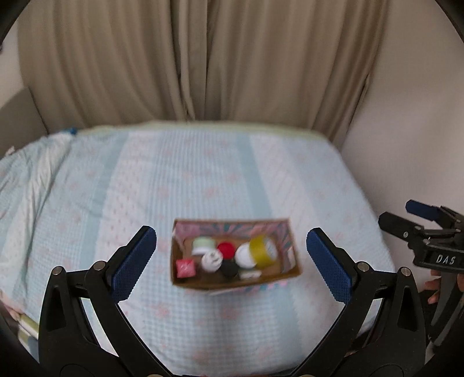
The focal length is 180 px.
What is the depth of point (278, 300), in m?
0.433
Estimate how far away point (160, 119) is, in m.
0.884
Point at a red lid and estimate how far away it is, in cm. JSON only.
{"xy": [226, 249], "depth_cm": 49.4}
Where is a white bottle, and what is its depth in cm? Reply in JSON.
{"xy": [212, 260], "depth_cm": 41.1}
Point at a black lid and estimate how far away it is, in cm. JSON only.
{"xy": [229, 268], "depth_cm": 45.2}
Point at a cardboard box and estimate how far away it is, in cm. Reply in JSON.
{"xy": [287, 273], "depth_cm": 45.0}
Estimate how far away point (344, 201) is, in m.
0.731
